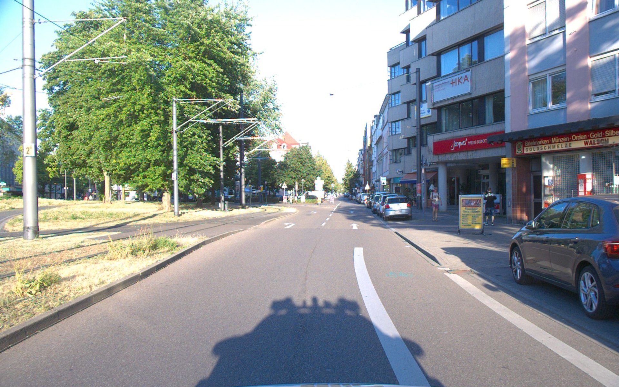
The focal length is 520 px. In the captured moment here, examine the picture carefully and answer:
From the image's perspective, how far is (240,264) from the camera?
11.5 metres

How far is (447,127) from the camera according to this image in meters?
39.1

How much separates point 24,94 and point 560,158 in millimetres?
20759

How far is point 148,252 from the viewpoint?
12.9 metres

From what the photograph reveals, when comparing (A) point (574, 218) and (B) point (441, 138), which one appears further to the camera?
(B) point (441, 138)

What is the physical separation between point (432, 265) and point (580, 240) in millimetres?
4945

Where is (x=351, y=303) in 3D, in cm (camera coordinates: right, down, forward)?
(53, 154, 741)

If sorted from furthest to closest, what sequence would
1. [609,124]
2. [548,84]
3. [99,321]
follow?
[548,84] → [609,124] → [99,321]

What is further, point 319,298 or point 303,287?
point 303,287

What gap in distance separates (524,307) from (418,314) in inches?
62.8

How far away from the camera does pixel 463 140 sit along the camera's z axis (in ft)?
117

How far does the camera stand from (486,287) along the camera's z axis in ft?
28.8

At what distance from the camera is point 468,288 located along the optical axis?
8.64 meters

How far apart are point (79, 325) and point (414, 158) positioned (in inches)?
1808

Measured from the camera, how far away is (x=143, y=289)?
8189mm

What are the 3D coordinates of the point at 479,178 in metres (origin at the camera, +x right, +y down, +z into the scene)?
(16.59, -1.17, 52.27)

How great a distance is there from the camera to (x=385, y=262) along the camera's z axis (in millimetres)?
12165

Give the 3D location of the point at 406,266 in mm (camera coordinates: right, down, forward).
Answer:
(2015, 1585, 11384)

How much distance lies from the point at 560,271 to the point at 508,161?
17.2 meters

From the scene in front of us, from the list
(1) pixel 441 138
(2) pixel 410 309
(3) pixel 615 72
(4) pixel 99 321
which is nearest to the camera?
(4) pixel 99 321

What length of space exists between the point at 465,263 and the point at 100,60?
13238 mm

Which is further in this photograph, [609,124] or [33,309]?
[609,124]

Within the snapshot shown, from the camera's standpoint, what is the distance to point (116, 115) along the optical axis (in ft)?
121
